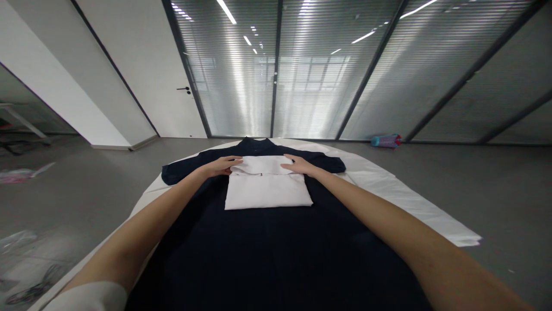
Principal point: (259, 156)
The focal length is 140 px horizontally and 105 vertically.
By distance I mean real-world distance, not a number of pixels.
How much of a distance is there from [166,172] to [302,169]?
1.578ft

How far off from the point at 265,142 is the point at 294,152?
160mm

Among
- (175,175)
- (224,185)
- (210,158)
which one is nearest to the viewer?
(224,185)

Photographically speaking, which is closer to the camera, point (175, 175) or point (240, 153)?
point (175, 175)

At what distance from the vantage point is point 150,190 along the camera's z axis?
16.83 inches

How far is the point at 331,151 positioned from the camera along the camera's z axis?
603mm

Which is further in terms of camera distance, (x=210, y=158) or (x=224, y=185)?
(x=210, y=158)

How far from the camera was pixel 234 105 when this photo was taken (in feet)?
12.263

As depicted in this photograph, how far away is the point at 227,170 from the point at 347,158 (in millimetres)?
481

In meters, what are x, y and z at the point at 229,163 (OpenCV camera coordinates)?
(-0.093, 0.030, 0.423)

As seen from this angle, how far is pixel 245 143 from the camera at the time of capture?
0.660m

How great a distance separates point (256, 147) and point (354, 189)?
42.6 cm

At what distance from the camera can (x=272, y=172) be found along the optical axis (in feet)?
1.453

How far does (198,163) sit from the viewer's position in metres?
0.540

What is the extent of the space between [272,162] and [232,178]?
16.2 cm

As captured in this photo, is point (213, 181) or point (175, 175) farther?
point (175, 175)

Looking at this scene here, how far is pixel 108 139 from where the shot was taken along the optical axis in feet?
6.802

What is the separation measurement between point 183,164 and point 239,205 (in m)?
0.335

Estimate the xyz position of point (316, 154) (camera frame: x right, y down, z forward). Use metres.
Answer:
(0.234, -0.004, 0.562)

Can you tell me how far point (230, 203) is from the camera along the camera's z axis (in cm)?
34.4

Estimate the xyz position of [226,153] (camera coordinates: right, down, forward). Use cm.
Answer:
(-14.4, -1.3, 59.0)

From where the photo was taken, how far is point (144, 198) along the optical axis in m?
0.401

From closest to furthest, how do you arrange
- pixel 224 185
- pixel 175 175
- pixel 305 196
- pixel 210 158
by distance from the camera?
pixel 305 196 < pixel 224 185 < pixel 175 175 < pixel 210 158
